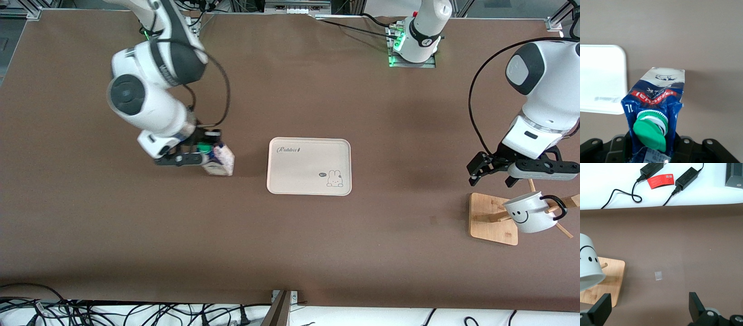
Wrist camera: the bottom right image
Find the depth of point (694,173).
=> about 58 cm
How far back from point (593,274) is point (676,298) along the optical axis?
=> about 24 cm
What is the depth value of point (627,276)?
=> about 47 cm
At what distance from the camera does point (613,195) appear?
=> about 58 cm
